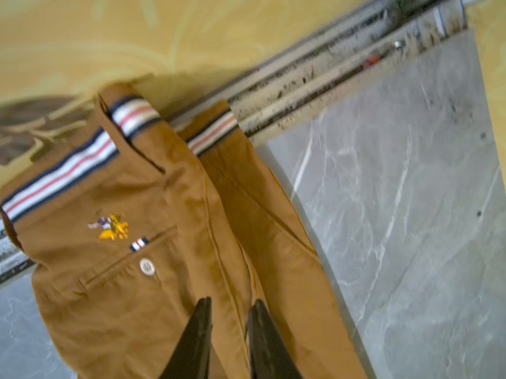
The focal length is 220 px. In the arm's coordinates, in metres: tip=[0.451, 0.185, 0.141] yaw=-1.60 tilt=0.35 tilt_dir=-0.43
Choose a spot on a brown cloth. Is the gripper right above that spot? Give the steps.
Brown cloth: at (148, 228)
Where the gripper would land: (215, 256)
Offset right in the image ≈ -0.054 m
Offset up in the image ≈ 0.004 m
Image right, in the arm's axes = (cos(yaw), sin(yaw)) = (cos(-1.60), sin(-1.60)) = (-0.029, -1.000)
Image up, in the arm's axes = (-sin(yaw), cos(yaw)) = (1.000, -0.029)
Move = offset right × image right + offset up × image up = -0.054 × (-0.029, -1.000) + 0.004 × (1.000, -0.029) = (0.006, 0.054) m
Goal = tip + move = (0.451, 0.185) + (0.006, 0.054) = (0.457, 0.239) m
Distance to move = √(0.006² + 0.054²) = 0.054 m
Lined up (within 0.02 m)? 0.054 ≥ 0.02, so no
